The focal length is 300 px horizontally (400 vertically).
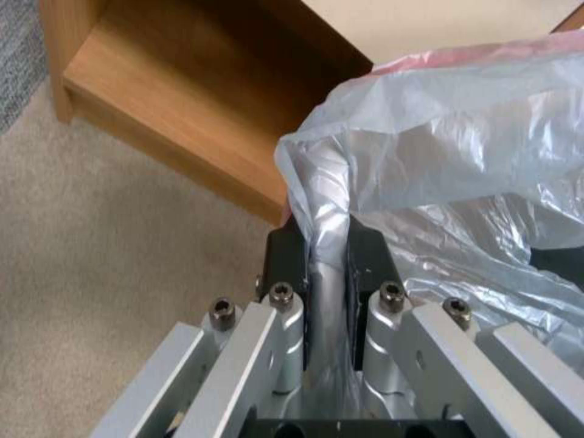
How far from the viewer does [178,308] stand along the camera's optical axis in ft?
1.253

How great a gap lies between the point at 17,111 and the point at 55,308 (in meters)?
0.194

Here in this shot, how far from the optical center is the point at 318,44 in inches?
23.18

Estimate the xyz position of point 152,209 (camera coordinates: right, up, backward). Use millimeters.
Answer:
(-189, 9, -405)

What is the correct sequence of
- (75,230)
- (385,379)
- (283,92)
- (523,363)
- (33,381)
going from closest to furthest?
(523,363) → (385,379) → (33,381) → (75,230) → (283,92)

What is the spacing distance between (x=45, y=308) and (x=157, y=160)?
188mm

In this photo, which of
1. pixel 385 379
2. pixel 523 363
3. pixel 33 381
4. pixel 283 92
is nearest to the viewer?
pixel 523 363

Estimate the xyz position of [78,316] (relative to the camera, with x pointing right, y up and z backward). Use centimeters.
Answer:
(-23.6, -8.2, -32.8)

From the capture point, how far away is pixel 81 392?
1.014ft

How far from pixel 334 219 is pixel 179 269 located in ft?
1.090

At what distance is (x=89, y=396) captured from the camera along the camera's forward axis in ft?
1.021

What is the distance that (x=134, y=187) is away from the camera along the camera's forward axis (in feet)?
1.317

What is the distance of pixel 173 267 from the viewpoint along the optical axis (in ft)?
1.292

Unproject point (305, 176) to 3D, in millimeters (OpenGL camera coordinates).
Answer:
(6, 13, -123)

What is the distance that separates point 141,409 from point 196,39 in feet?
1.517

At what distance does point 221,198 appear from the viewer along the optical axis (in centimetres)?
45.9

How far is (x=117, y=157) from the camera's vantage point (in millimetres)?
402

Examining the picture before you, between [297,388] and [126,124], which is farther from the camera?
[126,124]

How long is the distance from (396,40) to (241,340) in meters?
0.237

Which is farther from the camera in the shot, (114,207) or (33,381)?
(114,207)

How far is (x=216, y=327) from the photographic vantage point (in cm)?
9.4

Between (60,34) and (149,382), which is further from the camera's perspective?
(60,34)
